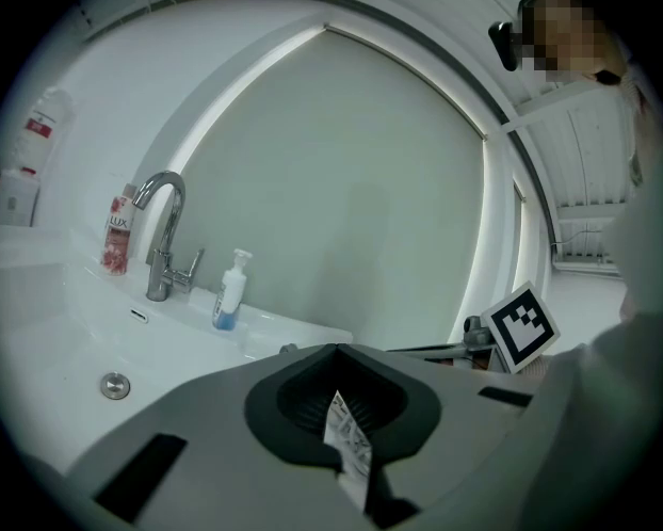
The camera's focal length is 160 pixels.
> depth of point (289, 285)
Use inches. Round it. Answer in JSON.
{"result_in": 21}
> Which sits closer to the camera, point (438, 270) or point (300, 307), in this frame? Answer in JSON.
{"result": "point (300, 307)"}
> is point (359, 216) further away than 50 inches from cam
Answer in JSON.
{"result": false}
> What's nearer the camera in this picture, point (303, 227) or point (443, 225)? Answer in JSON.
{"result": "point (303, 227)"}
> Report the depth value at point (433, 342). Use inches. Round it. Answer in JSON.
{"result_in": 30}
